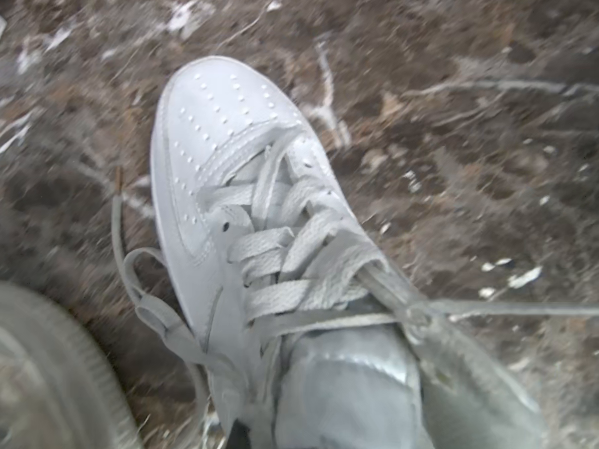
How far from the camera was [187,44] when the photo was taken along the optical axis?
228 mm

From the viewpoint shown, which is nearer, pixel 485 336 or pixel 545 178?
pixel 485 336

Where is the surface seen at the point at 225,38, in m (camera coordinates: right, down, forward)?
(-0.052, -0.117, 0.230)

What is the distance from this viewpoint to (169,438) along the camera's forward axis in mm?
174

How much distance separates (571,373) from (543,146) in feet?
0.389

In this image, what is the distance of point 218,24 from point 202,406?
0.750ft

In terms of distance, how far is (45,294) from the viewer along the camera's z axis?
189 mm

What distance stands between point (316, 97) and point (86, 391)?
204 mm

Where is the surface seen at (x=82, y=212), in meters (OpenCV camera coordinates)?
(-0.139, -0.007, 0.201)

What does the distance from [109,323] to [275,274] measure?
13.4 centimetres

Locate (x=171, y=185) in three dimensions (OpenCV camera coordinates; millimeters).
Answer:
(-68, -19, 171)

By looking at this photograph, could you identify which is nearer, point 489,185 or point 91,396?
point 91,396

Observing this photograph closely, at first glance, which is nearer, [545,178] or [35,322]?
[35,322]

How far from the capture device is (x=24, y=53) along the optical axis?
225 mm

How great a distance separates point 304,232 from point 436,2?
0.669 feet

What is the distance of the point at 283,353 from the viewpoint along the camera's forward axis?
0.291 feet

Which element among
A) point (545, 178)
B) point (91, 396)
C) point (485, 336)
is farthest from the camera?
point (545, 178)

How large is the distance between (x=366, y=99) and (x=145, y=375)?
0.205 m

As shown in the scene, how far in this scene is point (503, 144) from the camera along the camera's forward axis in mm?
217

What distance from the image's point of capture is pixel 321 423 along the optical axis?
76 mm

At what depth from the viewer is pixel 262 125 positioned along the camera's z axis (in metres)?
0.159

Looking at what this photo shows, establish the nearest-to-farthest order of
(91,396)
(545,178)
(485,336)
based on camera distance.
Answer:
(91,396)
(485,336)
(545,178)

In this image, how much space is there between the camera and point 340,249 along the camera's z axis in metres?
0.104
